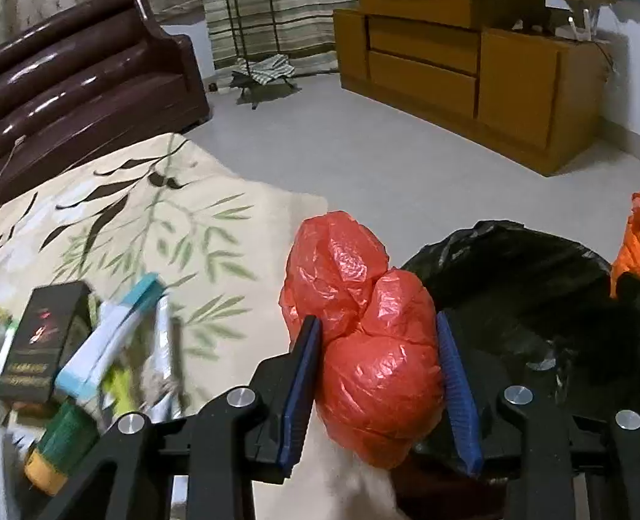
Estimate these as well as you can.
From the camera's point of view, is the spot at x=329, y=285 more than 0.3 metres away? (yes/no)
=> No
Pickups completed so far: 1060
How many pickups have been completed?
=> 1060 pickups have been completed.
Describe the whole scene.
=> The view is of a room with a pale floor, a dark brown sofa at the upper left and a brown cabinet at the back. In front, a surface covered with a leaf-patterned cloth holds a pile of small packages and other items. A gripper holds a red plastic bag near an opening lined with black plastic.
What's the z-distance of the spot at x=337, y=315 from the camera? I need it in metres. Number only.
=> 0.116
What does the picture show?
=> A gripper with blue-lined jaws holds a crumpled red plastic bag between a leaf-patterned cloth and a black plastic-lined bin.
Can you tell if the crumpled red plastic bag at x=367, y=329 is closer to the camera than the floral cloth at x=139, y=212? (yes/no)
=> Yes
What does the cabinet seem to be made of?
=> It seems to be made of wood.
